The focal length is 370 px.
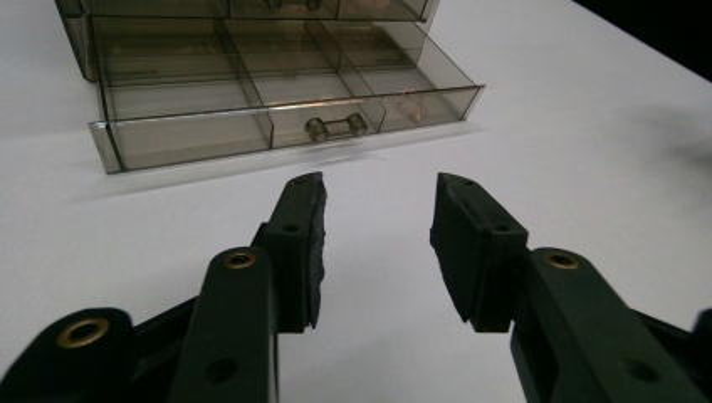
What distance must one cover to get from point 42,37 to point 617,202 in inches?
15.20

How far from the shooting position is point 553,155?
268 mm

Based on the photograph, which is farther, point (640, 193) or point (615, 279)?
point (640, 193)

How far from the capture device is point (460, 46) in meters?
0.356

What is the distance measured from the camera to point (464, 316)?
0.292 feet

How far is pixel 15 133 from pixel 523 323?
22.5 cm

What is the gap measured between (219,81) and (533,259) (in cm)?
21.7

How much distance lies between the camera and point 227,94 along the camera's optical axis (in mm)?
223

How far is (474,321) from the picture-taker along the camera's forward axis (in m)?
0.086

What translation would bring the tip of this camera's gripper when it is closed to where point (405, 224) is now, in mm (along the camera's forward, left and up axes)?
(79, -16, -10)

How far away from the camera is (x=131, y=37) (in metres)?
0.237

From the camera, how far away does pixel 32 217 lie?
0.479ft

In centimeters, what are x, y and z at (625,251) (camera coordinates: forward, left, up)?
(22.0, -16.3, -3.0)

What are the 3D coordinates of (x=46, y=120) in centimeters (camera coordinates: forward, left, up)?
(18.0, 15.4, 4.1)

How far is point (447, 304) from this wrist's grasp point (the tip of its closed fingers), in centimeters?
7.8

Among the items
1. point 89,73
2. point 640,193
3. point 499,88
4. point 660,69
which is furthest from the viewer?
point 660,69

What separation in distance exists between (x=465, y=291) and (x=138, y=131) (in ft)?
0.489

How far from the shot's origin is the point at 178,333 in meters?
0.070

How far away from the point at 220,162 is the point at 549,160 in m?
0.224

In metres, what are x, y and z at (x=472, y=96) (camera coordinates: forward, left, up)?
(0.252, -0.081, 0.073)

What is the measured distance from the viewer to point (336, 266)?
16.5 centimetres

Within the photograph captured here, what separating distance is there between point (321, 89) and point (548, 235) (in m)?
0.171

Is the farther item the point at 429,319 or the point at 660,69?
the point at 660,69

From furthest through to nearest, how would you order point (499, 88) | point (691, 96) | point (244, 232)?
point (691, 96)
point (499, 88)
point (244, 232)

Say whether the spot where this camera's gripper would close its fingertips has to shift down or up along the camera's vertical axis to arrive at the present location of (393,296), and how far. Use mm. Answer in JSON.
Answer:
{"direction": "down", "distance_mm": 40}

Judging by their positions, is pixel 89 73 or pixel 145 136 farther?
pixel 89 73

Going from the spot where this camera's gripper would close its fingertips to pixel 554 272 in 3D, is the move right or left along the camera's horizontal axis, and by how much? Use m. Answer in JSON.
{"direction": "right", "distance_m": 0.027}
